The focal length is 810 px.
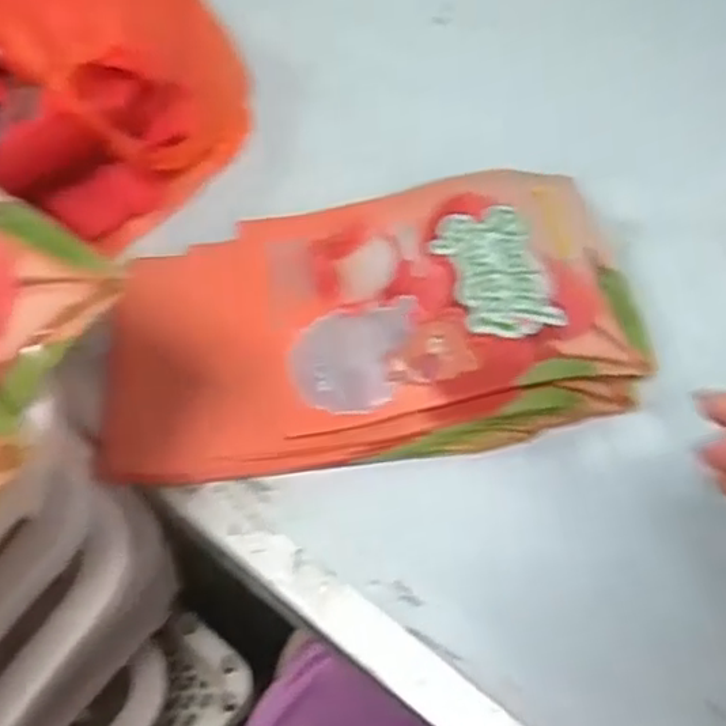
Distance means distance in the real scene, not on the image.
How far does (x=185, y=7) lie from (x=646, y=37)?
0.39 metres

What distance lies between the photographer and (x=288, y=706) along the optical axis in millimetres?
543

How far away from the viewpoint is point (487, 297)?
18.33 inches

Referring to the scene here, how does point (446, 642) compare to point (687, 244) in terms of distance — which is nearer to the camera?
point (446, 642)

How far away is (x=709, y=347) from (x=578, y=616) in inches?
7.32

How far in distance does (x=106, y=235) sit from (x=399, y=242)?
0.20 m

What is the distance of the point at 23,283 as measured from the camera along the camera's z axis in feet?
1.02

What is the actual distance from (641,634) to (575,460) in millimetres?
96

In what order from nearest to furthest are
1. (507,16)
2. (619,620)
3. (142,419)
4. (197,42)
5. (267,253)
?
(619,620) → (142,419) → (267,253) → (197,42) → (507,16)

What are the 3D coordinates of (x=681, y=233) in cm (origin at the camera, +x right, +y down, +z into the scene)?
(21.2, -8.6, 53.6)

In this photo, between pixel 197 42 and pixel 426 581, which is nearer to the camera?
pixel 426 581

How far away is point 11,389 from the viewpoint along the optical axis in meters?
0.29

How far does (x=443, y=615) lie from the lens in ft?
1.32

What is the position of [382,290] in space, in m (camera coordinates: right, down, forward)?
(0.012, -0.044, 0.485)

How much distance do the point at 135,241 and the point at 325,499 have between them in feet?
0.76

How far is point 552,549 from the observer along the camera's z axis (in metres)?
0.41

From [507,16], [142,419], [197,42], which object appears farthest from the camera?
[507,16]

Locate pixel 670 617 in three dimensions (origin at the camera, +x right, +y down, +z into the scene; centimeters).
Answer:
(14.9, 12.3, 39.1)

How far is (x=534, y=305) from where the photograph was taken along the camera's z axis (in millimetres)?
455

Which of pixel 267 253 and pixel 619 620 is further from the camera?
pixel 267 253

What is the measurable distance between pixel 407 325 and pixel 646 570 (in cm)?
18.1

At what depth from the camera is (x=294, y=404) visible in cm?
45.0

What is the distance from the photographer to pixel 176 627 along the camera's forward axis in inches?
23.81
